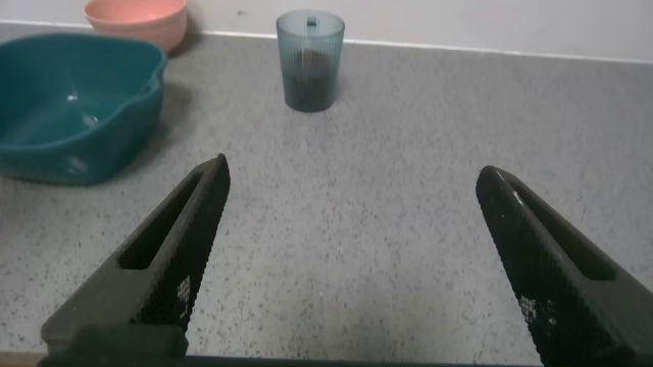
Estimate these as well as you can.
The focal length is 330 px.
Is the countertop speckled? Yes, with dark specks.
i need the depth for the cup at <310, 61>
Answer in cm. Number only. 40.4
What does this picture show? It shows a speckled grey surface with a teal container, a pink bowl-like container and a translucent ribbed cup, seen between two dark gripper fingers.
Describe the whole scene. Two dark gripper fingers reach in from the lower left and lower right over a grey speckled surface. A teal container and a pink one sit at the upper left, and a translucent bluish ribbed cup stands near the back. A pale wall runs along the far edge, and the middle of the surface is empty.
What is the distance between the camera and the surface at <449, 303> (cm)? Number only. 27.1
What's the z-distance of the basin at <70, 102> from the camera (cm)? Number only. 43.8
